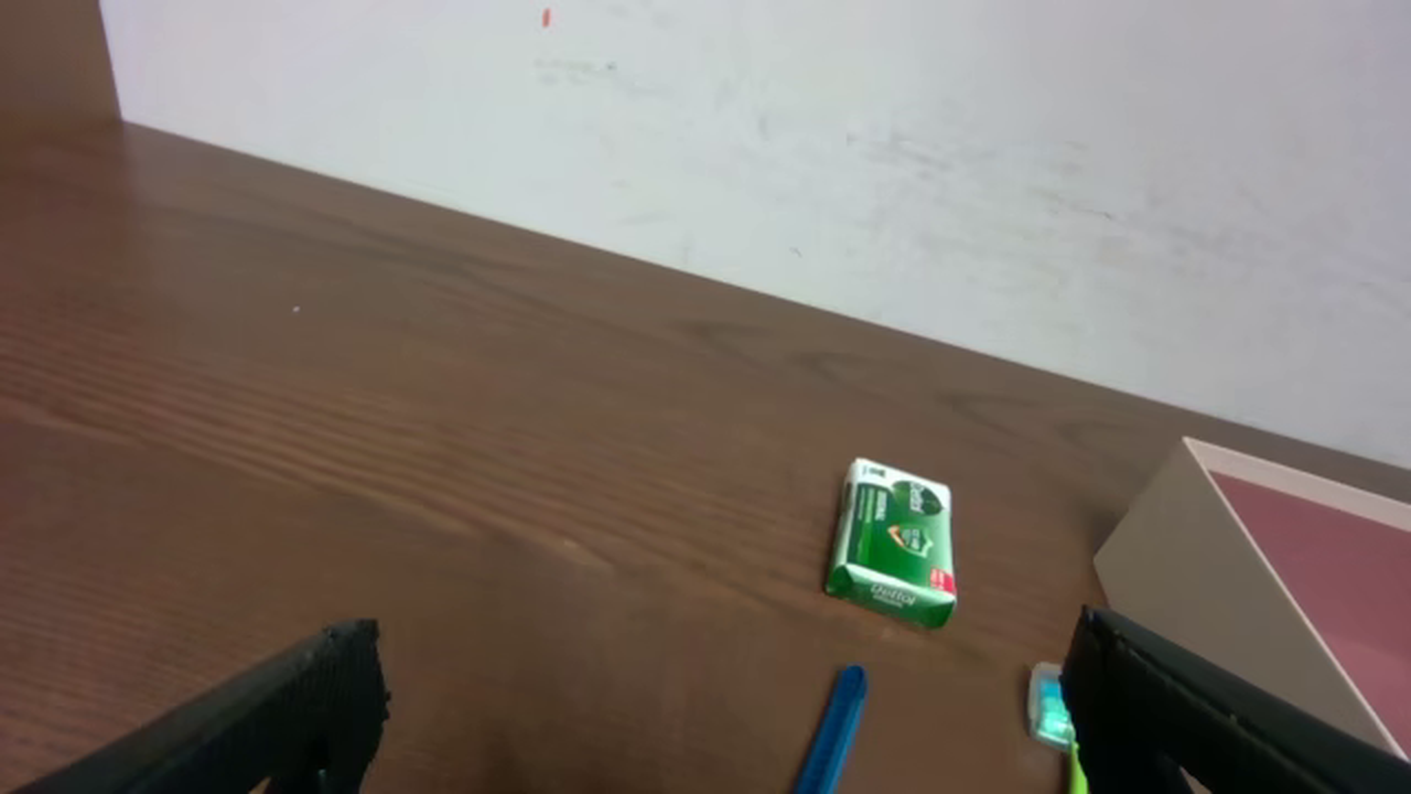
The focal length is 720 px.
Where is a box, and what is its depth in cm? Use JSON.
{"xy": [1251, 563], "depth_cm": 28.9}
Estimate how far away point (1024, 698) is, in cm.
31.7
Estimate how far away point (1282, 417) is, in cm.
62.7
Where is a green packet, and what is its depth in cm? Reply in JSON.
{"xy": [889, 570], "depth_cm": 32.9}
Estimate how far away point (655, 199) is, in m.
0.591
